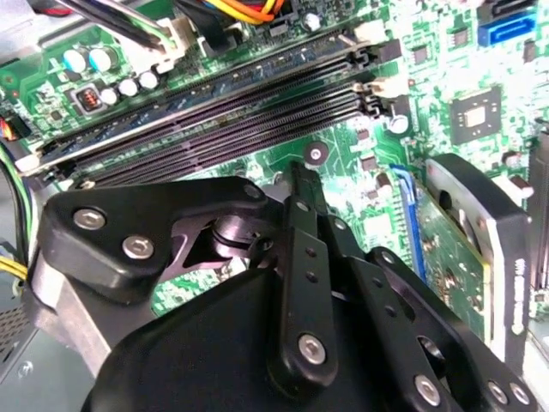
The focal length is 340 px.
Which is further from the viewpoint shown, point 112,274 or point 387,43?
point 387,43

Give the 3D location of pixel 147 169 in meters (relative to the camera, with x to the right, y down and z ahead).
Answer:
(-0.059, -0.016, 0.157)

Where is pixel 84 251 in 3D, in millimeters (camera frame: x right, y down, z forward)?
(-37, 9, 66)

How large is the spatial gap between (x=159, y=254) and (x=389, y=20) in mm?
121

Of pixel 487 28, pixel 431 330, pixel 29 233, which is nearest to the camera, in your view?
pixel 431 330

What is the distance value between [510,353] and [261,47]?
0.494 ft

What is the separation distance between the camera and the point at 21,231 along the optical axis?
0.541 ft

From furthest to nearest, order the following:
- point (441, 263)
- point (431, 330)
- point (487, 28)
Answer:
point (441, 263) → point (487, 28) → point (431, 330)

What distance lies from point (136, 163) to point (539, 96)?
0.179 meters

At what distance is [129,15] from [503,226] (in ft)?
0.403

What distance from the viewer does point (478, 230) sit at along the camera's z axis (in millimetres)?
107

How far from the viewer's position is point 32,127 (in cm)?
14.9

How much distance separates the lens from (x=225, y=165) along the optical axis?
6.32 inches

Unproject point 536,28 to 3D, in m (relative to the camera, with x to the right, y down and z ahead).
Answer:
(0.102, -0.068, 0.131)

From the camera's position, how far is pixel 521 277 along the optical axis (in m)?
0.105

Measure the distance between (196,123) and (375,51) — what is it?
0.249 feet

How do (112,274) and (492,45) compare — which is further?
(492,45)

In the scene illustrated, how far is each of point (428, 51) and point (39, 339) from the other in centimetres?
20.1

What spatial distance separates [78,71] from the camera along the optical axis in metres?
0.129

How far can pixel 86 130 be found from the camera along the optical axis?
14.4 centimetres

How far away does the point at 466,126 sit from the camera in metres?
0.151

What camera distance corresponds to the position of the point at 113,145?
0.150m

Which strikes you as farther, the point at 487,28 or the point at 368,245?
the point at 368,245
